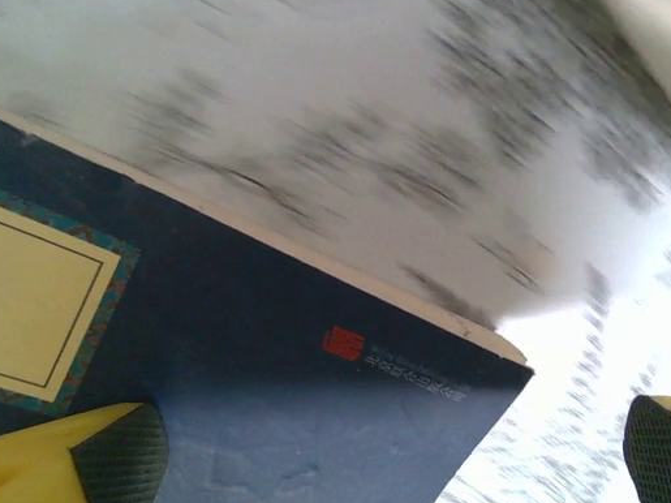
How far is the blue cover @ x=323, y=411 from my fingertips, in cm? 1.4 cm
